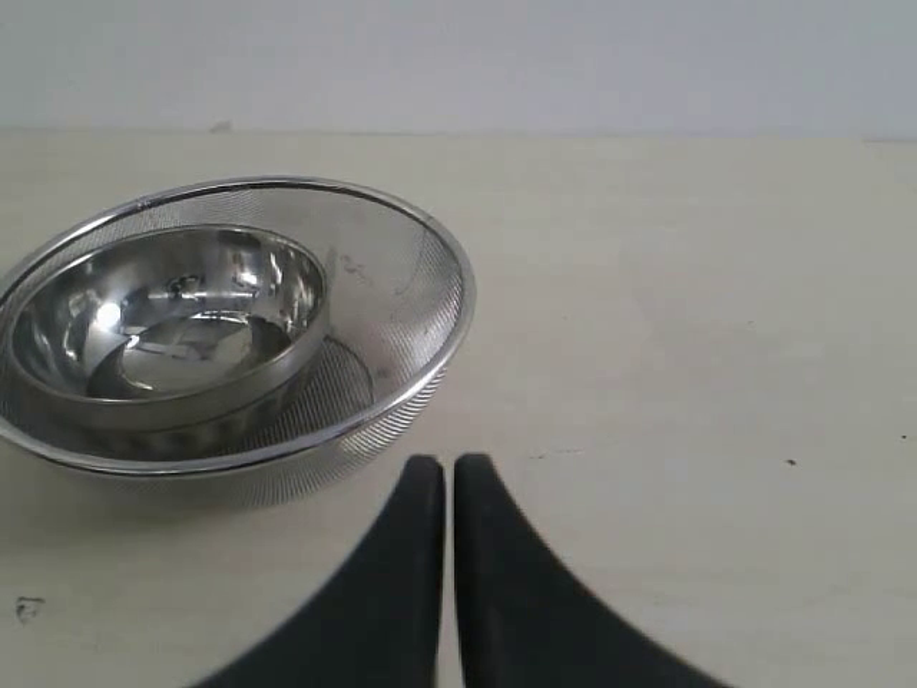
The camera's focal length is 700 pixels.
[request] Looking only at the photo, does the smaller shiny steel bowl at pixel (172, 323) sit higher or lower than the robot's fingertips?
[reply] Higher.
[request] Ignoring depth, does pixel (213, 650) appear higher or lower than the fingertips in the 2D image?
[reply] Lower.
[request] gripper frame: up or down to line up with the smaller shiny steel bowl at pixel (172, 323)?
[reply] Down.
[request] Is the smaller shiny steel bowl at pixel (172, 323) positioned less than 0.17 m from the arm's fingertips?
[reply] Nope.
